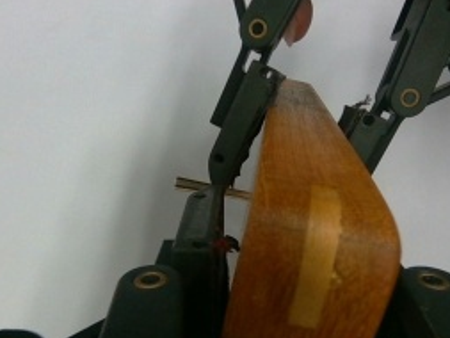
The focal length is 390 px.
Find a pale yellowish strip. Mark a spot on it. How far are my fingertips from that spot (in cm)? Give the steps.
Where the fingertips would meet: at (266, 232), depth: about 11.4 cm
Pale yellowish strip: at (322, 228), depth: about 6.0 cm
Ahead = object depth - fingertip depth = 6.0 - 11.4 = -5.4 cm
Right of the fingertips: about 0.4 cm
Down from the fingertips: about -0.4 cm
Straight-line distance = sqrt(ahead^2 + right^2 + down^2) = sqrt((-5.4)^2 + 0.4^2 + (-0.4)^2) = 5.4 cm
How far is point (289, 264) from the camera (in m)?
0.06
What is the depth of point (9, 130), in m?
0.29
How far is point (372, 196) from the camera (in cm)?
6.7
